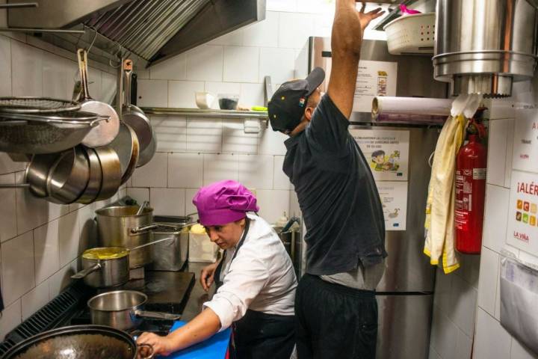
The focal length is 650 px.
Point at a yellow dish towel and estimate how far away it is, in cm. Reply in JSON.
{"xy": [443, 196], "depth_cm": 268.6}
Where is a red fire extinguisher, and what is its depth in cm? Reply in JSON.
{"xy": [469, 195], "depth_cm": 257.9}
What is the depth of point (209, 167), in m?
3.68
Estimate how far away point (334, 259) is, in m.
2.46
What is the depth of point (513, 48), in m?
2.16
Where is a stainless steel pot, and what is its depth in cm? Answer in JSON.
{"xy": [122, 310], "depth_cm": 240.7}
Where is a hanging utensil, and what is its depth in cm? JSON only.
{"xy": [137, 120], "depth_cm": 299.9}
